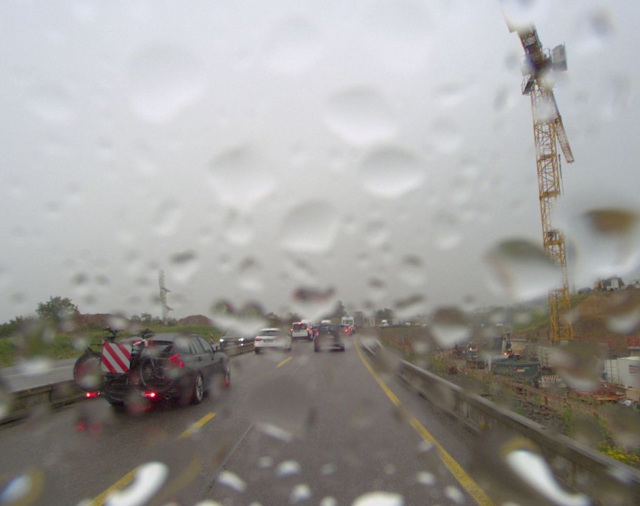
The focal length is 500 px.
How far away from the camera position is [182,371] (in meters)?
8.55

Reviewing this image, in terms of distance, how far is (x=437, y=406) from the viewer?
7.91 metres

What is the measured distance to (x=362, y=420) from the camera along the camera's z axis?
7.69 metres

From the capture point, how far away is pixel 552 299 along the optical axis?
5243 cm

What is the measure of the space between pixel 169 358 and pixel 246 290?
1891cm

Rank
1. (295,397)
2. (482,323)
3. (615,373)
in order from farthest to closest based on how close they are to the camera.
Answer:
(615,373)
(295,397)
(482,323)

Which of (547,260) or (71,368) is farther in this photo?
(547,260)

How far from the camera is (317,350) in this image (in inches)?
1117

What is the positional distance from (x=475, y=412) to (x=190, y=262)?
5.13 metres

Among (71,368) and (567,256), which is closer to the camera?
(71,368)

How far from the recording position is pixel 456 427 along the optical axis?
265 inches

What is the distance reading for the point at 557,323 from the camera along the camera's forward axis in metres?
51.0

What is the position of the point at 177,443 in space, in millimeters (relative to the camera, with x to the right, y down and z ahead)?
(-2398, 3146, 8045)

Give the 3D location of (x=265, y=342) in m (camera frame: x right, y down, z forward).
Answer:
(-3.02, 4.83, 26.86)

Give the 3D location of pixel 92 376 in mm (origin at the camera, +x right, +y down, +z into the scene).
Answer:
(-3696, 1966, 7902)

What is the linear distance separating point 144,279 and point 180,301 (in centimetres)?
68

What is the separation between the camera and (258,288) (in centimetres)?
2730

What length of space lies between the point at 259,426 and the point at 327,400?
287cm

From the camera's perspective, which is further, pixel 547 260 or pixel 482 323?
pixel 547 260

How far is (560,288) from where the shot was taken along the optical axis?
169 feet

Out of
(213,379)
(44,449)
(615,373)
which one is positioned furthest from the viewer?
(615,373)

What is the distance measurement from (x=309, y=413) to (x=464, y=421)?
307 cm

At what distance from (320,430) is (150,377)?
3.04 m
